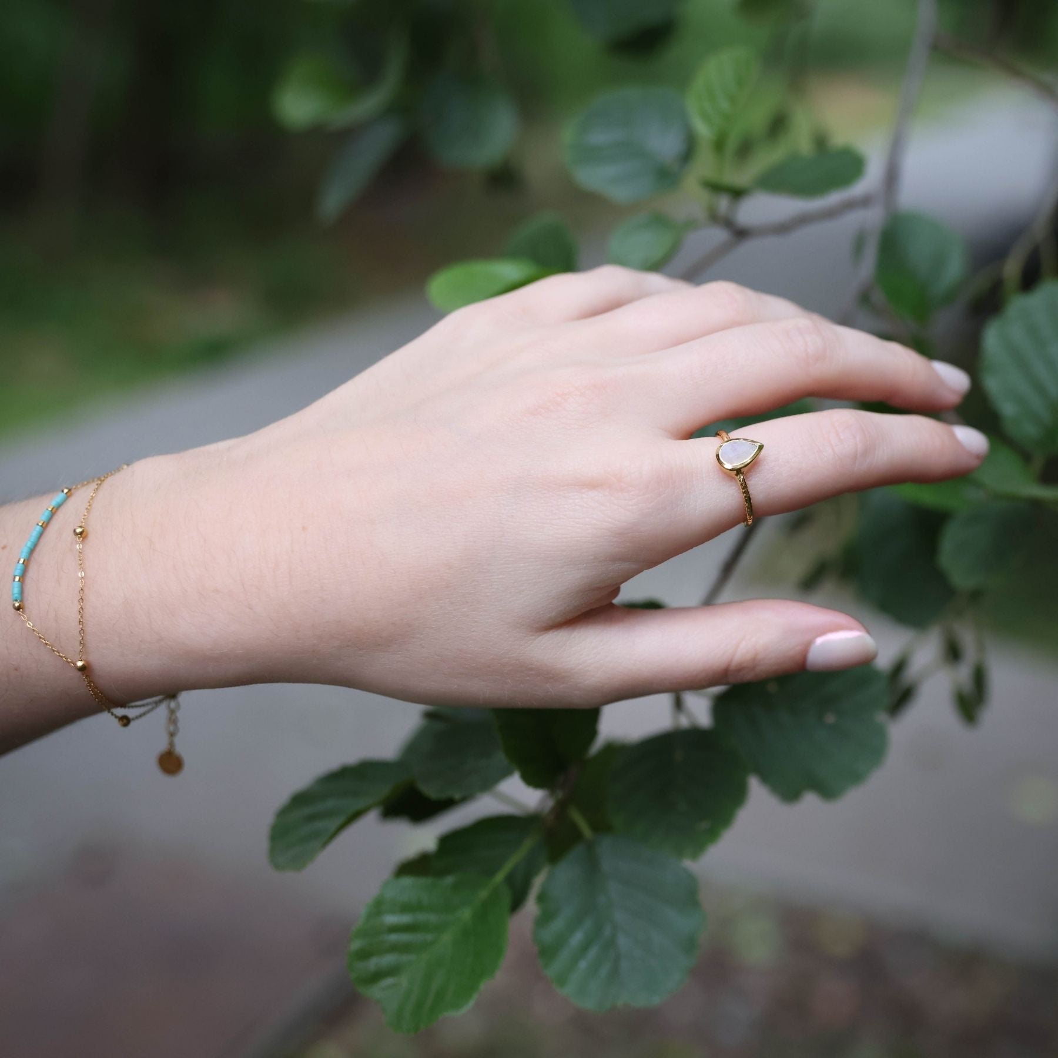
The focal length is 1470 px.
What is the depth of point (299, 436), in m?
0.303
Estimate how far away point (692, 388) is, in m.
0.281
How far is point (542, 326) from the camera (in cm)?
31.0
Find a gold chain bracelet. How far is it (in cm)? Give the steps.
Pixel: (80, 660)
Opposite edges: (42, 514), (167, 774)
Span in the image = sqrt((167 - 42)^2 + (774 - 514)^2) = 288 px
True span: about 6.1 cm
Distance from the camera = focal length * true span / span in the image = 1470 * 6.1 / 288 = 31.1 cm
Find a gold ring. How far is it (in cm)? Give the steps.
Pixel: (739, 462)
Opposite edges: (725, 429), (751, 524)
Span in the image = sqrt((751 - 725)^2 + (524 - 429)^2) = 98 px
True span: about 1.8 cm
Distance from the camera = focal length * true span / span in the image = 1470 * 1.8 / 98 = 27.0 cm
